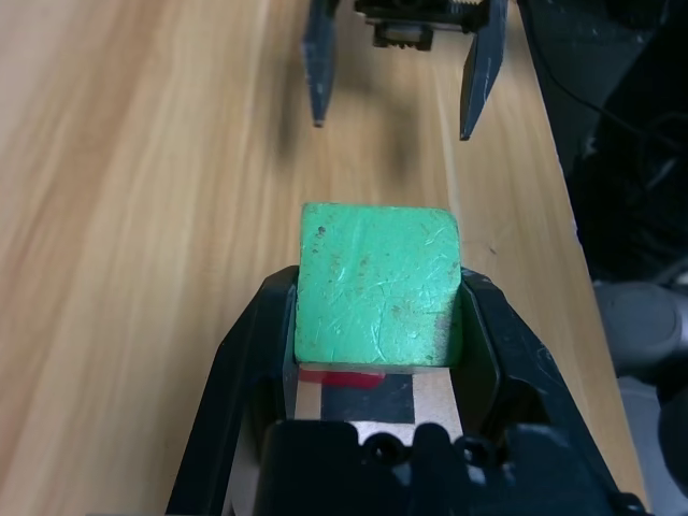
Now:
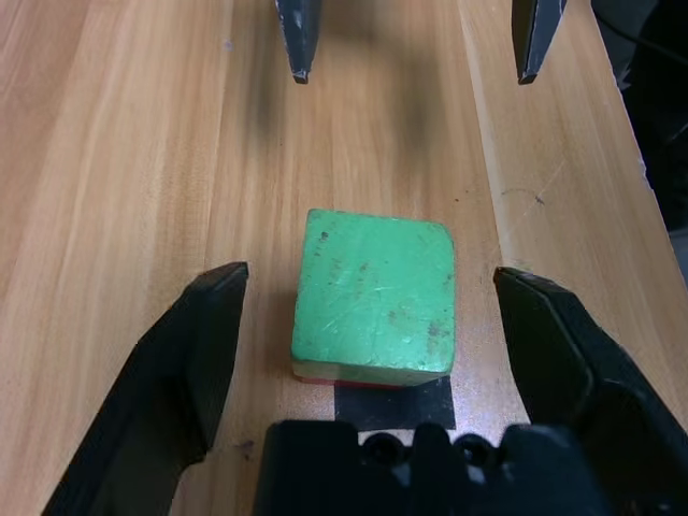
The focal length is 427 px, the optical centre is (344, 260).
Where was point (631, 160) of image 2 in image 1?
[566, 222]
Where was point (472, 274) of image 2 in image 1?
hidden
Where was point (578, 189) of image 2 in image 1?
[523, 242]
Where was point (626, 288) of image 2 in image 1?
[555, 322]
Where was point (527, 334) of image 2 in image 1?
on the gripper
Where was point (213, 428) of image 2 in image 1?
on the gripper
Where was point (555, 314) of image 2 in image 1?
on the gripper
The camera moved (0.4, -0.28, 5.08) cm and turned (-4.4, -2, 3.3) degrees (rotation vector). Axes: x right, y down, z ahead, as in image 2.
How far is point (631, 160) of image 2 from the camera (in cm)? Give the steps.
In image 1: (566, 222)
Lens distortion: small
Without the rotation = (566, 222) rotated by (4.4, 2, -3.3) degrees = (584, 174)
Parallax in x = 584 − 631 = -47 px
Pixels from centre = 584 − 344 = 240 px
Depth = (focal length × move right − pixels from centre × move ahead) ÷ parallax = (427 × 0.4 − 240 × 5.08) ÷ (-47) = (170.8 − 1219.2) ÷ (-47) = -1048.4 ÷ (-47) = 22.3 cm
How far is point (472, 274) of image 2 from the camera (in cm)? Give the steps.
In image 1: hidden, so can't triangulate
Depth by eye ≈ 19.4 cm
